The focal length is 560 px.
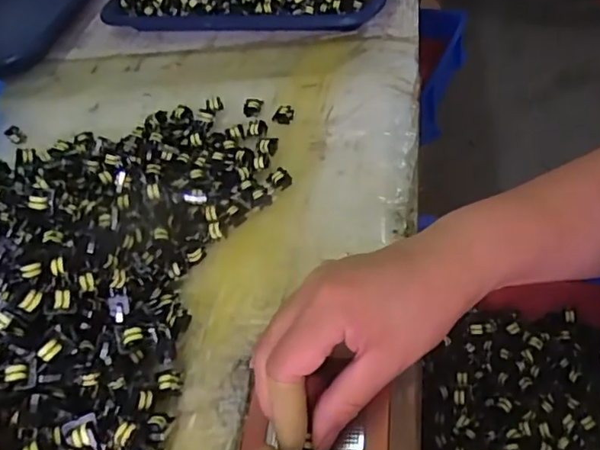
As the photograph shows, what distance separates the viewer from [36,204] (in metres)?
0.359

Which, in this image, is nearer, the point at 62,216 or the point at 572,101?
the point at 62,216

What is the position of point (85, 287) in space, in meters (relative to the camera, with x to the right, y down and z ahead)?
(-0.119, 0.032, 0.349)

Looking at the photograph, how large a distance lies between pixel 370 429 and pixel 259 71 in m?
0.358

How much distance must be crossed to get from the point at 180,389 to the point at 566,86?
1341 mm

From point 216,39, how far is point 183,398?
41.7 cm

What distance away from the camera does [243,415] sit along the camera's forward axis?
32.2cm

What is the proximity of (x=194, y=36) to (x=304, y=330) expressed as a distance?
46.4cm

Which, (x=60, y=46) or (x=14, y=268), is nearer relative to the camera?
(x=14, y=268)

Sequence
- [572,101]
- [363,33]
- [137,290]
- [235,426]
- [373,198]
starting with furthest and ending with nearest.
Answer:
[572,101]
[363,33]
[373,198]
[137,290]
[235,426]

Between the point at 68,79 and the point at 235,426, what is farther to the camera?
the point at 68,79

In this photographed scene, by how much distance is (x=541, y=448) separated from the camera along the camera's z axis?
15.18 inches

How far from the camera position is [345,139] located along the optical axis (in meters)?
0.437

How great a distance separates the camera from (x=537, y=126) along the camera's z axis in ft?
4.350

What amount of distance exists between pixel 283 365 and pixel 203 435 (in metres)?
0.074

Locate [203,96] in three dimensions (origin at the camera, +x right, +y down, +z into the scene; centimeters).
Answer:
(-8.6, -12.0, 51.7)

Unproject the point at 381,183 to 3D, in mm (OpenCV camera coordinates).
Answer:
(61, -32, 408)

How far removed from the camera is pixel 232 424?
1.045 ft

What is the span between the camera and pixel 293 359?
0.274 metres

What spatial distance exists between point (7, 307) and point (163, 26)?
411 millimetres

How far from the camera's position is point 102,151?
1.376 ft

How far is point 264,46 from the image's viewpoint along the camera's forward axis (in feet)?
1.929

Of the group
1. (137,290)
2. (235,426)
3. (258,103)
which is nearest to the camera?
(235,426)
